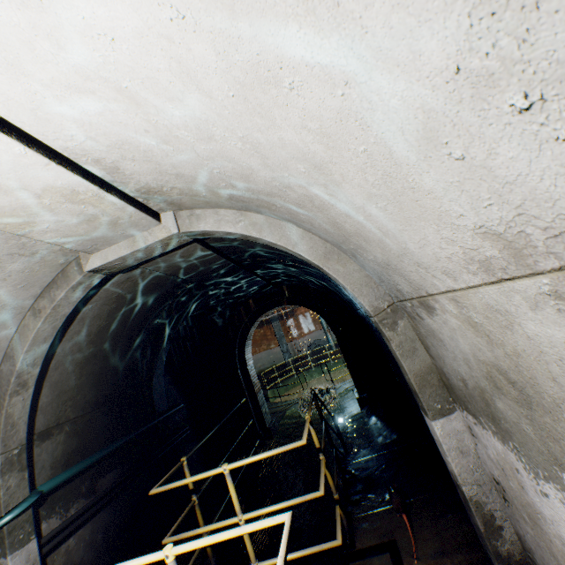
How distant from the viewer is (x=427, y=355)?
233cm

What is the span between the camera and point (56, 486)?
3.36 metres

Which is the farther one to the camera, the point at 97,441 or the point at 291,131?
the point at 97,441

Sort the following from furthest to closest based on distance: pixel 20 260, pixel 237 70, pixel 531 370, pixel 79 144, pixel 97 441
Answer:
pixel 97 441
pixel 20 260
pixel 79 144
pixel 531 370
pixel 237 70

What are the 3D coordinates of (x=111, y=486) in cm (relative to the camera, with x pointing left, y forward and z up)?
(244, 404, -292)

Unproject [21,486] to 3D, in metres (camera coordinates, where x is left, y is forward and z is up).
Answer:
(2.73, 2.95, -2.14)

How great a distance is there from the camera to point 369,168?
106cm

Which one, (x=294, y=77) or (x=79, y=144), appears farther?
(x=79, y=144)

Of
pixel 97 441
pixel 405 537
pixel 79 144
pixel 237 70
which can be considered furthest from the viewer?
pixel 97 441

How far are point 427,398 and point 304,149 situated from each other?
2.15 meters

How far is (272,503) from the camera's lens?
5.88m

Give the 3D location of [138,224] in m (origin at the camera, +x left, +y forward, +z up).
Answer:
(1.36, 2.66, 0.55)

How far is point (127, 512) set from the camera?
168 inches

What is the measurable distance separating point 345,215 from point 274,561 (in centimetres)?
340

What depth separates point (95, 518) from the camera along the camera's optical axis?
3797 millimetres

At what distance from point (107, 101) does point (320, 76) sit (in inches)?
46.1

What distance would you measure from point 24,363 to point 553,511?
4.37 m

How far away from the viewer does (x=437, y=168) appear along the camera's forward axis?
80 cm

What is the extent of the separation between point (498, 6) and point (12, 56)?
1.68 meters

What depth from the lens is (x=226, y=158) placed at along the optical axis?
1.72 metres

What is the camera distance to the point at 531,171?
0.59 meters

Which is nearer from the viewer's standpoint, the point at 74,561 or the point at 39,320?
the point at 39,320

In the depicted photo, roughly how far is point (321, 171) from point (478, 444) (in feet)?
7.48
